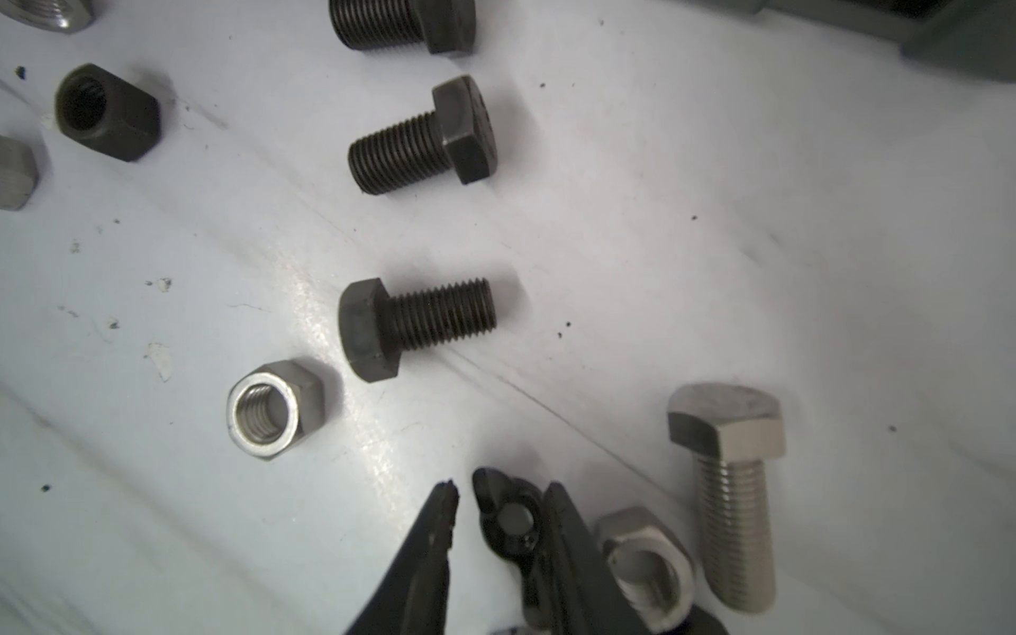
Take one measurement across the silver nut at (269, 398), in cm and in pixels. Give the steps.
True size ≈ 2.3 cm
Edges: (252, 372), (297, 441)
Size in pixels = √((297 − 252)² + (441 − 372)²) = 82 px
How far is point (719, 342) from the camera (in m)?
0.102
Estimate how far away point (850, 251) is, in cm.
9.9
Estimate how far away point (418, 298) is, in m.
0.098
